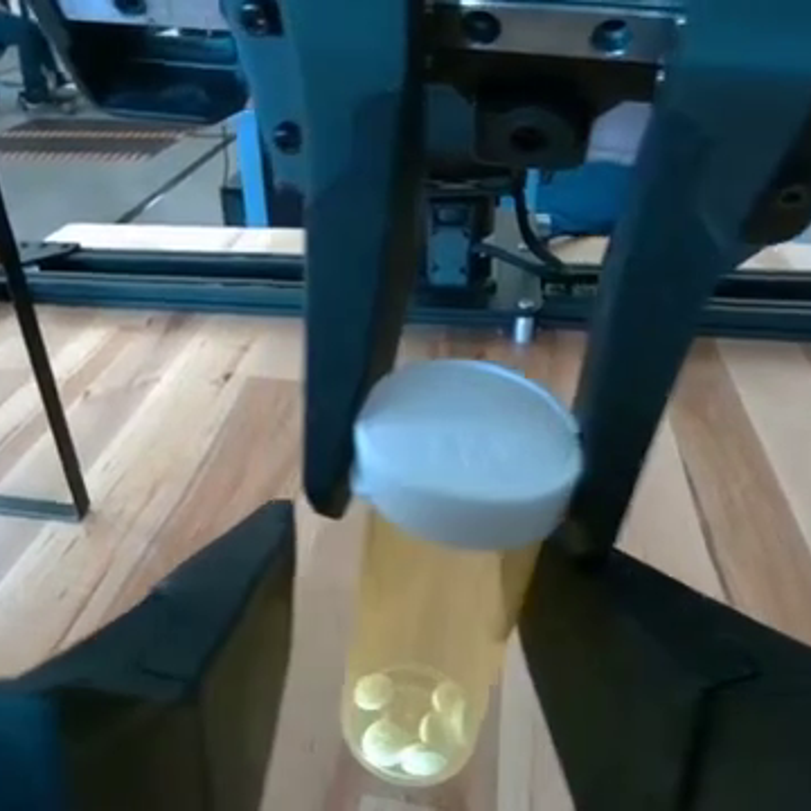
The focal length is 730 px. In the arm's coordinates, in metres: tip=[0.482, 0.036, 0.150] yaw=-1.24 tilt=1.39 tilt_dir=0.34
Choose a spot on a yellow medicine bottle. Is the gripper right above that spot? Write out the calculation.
Yellow medicine bottle: at (467, 442)
Where the gripper would land: (416, 538)
Gap right in the image ≈ 0.005 m
Gap up in the image ≈ -0.011 m (as if seen from straight overhead; perspective puts the point's pixel above the landing spot)
Image right, in the arm's axes = (cos(yaw), sin(yaw)) = (cos(-1.24), sin(-1.24)) = (0.325, -0.946)
Image up, in the arm's axes = (-sin(yaw), cos(yaw)) = (0.946, 0.325)
Move = gap right × image right + gap up × image up = 0.005 × (0.325, -0.946) + (-0.011) × (0.946, 0.325) = (-0.009, -0.008) m
New position = tip + move = (0.482, 0.036) + (-0.009, -0.008) = (0.473, 0.028) m
Distance to move = √((-0.009)² + (-0.008)²) = 0.012 m
Lined up (within 0.02 m)? 0.012 < 0.02, so yes
